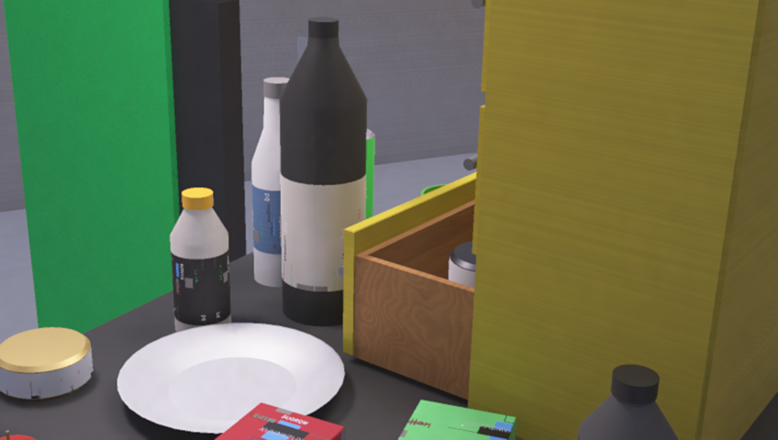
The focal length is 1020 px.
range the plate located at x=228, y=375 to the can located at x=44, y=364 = 16.4 cm
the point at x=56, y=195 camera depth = 241.6 cm
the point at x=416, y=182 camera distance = 455.8 cm
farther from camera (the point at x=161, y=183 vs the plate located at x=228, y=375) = the point at x=161, y=183
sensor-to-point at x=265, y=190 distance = 111.7 cm
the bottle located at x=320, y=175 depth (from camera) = 100.6 cm
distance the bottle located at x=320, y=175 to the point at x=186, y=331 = 20.2 cm
